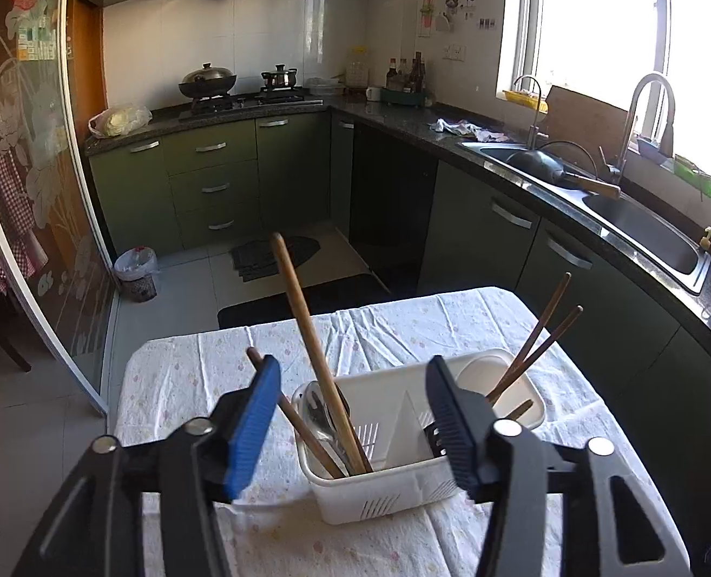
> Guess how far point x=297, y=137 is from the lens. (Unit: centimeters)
159.6 centimeters
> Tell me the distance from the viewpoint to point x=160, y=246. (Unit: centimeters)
160.8 centimeters
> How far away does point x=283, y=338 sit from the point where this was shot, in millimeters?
422 millimeters
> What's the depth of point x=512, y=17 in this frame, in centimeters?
99.8 centimeters
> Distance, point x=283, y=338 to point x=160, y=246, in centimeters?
156.9 centimeters
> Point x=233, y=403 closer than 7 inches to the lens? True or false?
True
